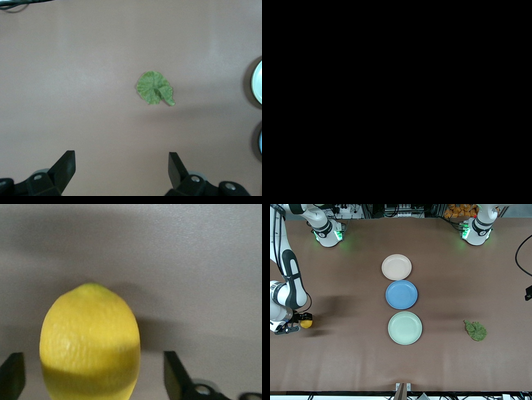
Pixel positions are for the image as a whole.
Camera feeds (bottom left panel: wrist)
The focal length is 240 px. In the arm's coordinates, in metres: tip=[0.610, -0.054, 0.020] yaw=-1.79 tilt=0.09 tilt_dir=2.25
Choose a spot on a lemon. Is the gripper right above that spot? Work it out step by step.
Lemon: at (91, 351)
Going straight down, the gripper lands at: (94, 355)
Gap right in the image ≈ 0.003 m
Gap up in the image ≈ 0.024 m
Image right, in the arm's axes = (cos(yaw), sin(yaw)) = (cos(-1.79), sin(-1.79)) = (-0.217, -0.976)
Image up, in the arm's axes = (-sin(yaw), cos(yaw)) = (0.976, -0.217)
Move = gap right * image right + gap up * image up = 0.003 * (-0.217, -0.976) + 0.024 * (0.976, -0.217) = (0.023, -0.008) m
Target = tip + move = (0.610, -0.054) + (0.023, -0.008) = (0.633, -0.062) m
Distance to move = sqrt(0.023^2 + (-0.008)^2) = 0.024 m
Lined up (within 0.02 m)? 0.024 >= 0.02, so no
